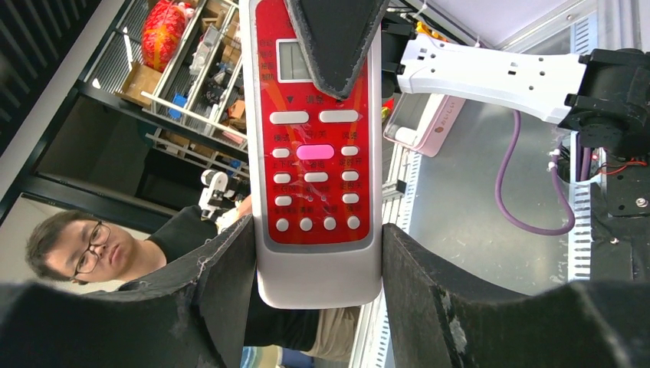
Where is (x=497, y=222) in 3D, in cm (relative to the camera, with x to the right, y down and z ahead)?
(28.5, 6.3, 55.0)

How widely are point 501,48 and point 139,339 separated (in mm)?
823

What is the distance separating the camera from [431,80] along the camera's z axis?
16.08 inches

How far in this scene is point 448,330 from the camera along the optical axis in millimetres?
68

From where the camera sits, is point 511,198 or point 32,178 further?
point 32,178

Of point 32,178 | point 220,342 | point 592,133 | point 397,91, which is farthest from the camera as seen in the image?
point 32,178

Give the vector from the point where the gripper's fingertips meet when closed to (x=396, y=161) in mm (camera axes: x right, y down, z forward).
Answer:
(193, -81, 752)

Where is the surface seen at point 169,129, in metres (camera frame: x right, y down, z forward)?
(-1.709, -0.600, 3.588)

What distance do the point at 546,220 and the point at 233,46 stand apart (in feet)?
12.61

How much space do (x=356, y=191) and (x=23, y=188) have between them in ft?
13.82

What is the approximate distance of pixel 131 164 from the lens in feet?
13.24

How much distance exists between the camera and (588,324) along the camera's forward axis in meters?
0.04

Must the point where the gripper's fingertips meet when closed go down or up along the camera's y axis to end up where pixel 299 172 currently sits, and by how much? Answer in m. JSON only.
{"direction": "up", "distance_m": 0.022}

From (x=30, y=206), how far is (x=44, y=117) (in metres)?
0.87

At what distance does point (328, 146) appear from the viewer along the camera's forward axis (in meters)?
0.13

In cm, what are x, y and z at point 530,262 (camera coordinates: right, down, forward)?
(29.5, 11.3, 47.7)

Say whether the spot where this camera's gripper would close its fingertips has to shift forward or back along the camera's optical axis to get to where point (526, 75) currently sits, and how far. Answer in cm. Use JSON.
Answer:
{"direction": "forward", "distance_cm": 21.9}

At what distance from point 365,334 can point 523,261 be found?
408 millimetres

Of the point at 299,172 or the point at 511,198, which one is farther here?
the point at 511,198

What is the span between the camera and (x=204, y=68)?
3.50m

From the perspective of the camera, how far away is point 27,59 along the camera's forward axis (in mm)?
2965

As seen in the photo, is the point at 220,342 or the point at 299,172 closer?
the point at 220,342

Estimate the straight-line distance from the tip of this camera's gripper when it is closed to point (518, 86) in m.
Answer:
0.34

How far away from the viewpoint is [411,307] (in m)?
0.10

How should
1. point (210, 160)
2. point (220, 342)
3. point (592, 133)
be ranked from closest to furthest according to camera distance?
1. point (220, 342)
2. point (592, 133)
3. point (210, 160)

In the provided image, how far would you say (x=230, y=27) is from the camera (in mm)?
3645

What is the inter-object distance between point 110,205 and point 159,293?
4.16 metres
